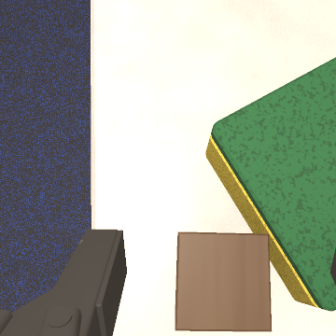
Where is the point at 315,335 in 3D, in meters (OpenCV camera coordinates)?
(0.053, 0.060, 0.131)

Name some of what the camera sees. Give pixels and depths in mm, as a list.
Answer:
- cube [223, 282]: 110 mm

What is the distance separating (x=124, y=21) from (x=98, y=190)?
0.245 ft

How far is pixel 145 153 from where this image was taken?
0.490ft

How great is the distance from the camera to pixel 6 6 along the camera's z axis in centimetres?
117.9

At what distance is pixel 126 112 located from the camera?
154 millimetres

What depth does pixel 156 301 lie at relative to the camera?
0.135 m

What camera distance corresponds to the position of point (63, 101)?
1.098m

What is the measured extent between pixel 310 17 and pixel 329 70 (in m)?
0.053

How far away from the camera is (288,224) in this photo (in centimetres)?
11.1

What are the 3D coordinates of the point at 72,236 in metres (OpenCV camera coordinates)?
(-0.248, 0.179, 1.002)

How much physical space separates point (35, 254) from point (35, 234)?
0.050 meters

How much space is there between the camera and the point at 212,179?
0.479 ft

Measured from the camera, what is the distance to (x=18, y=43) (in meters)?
1.147
